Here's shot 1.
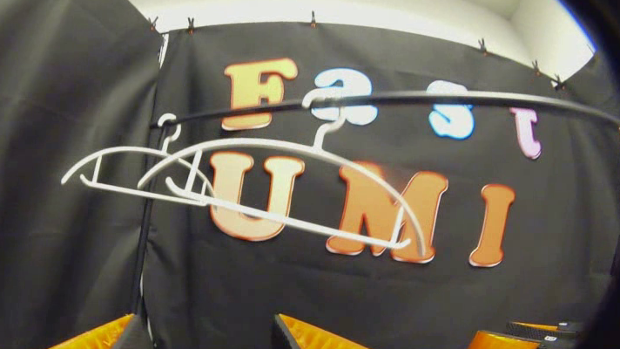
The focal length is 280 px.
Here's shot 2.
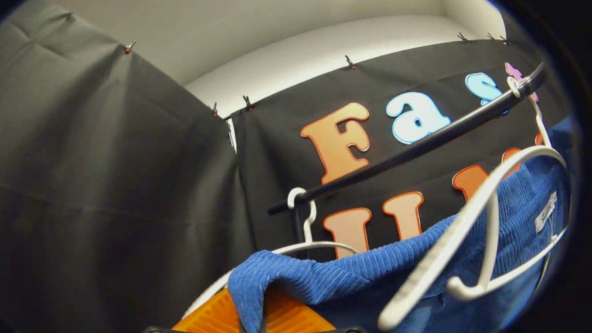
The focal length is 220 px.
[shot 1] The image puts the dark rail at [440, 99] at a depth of 294 mm.
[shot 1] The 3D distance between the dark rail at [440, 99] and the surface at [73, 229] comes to 944 mm.
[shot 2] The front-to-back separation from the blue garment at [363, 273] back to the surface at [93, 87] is 207 mm.
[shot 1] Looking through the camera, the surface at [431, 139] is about 827 mm away.
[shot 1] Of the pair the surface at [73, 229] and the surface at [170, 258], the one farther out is the surface at [170, 258].
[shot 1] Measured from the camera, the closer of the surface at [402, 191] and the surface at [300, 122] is the surface at [402, 191].
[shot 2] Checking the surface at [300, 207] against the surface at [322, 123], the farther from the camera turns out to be the surface at [322, 123].
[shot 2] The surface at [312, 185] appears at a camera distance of 779 mm.
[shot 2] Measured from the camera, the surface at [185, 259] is 458 mm away.
